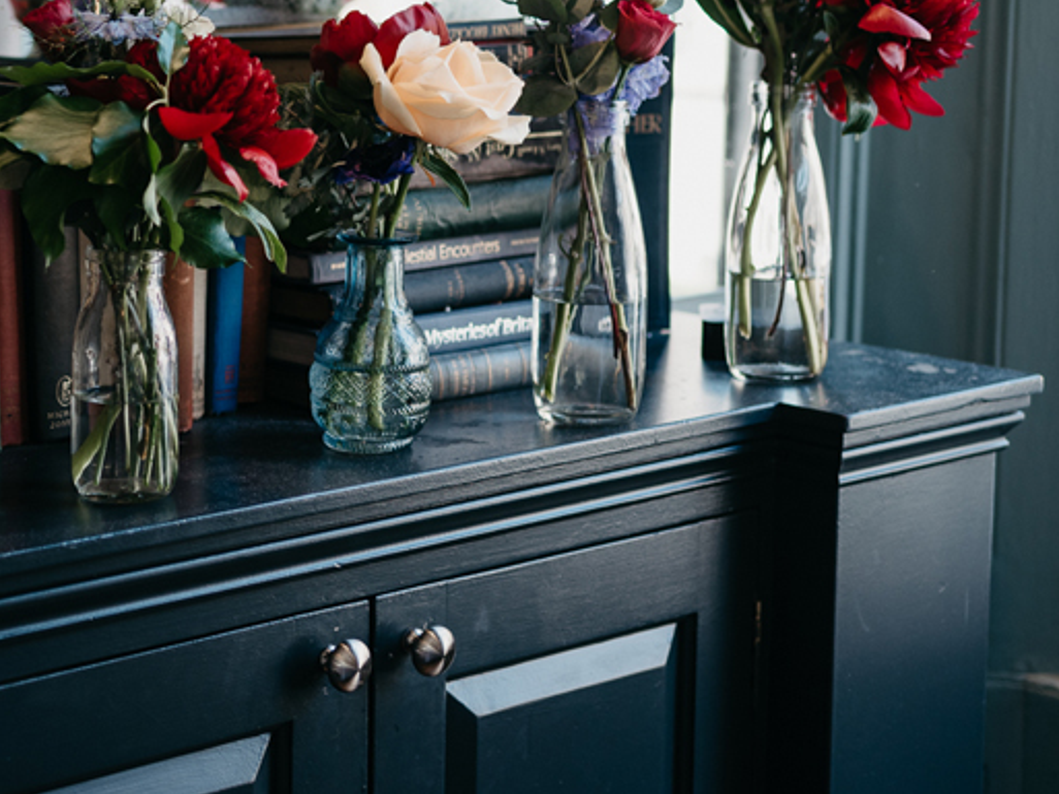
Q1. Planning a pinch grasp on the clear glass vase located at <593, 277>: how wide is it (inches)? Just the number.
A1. 3.0

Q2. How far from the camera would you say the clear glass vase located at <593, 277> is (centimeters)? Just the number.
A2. 173.1

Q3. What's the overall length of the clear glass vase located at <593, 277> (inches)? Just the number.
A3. 8.8

